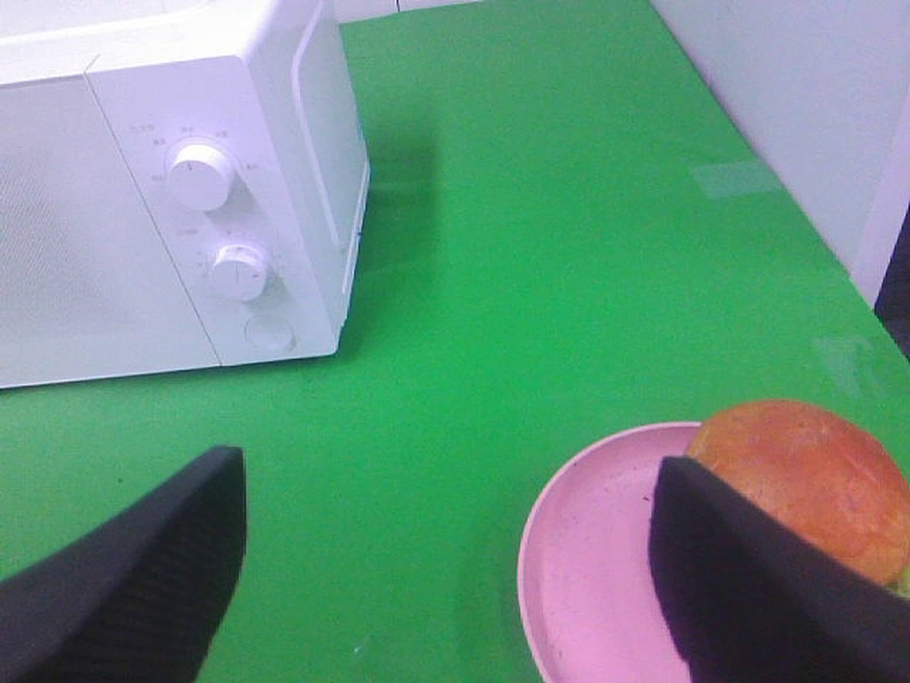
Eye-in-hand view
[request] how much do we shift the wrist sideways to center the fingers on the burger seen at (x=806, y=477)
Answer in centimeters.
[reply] 14.7 centimeters to the right
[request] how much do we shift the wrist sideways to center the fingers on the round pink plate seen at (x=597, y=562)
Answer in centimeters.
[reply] 8.3 centimeters to the right
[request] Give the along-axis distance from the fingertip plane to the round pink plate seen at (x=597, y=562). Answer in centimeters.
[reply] 21.7 centimeters
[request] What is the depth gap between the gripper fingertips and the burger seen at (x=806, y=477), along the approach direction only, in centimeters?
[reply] 14.7 centimeters
